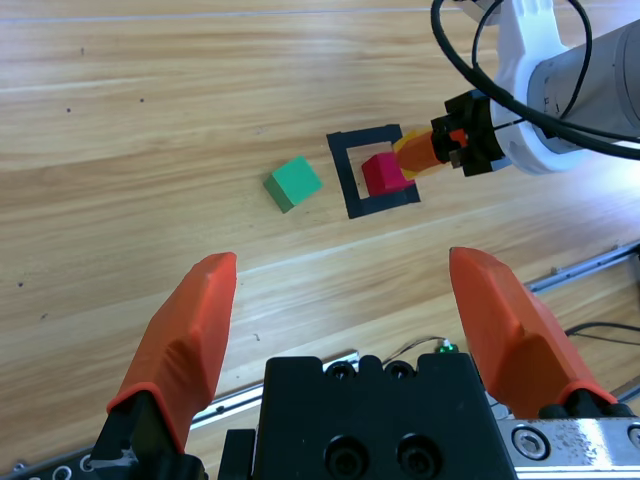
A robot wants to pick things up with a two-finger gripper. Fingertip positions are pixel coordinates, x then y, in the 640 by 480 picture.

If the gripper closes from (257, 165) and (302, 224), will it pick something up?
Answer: Yes

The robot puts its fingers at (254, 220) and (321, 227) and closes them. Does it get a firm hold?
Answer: No

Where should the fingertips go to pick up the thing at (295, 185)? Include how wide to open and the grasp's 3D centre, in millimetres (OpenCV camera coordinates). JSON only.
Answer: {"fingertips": [[256, 185], [321, 192]], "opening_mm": 73, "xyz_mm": [-32, -58, 425]}

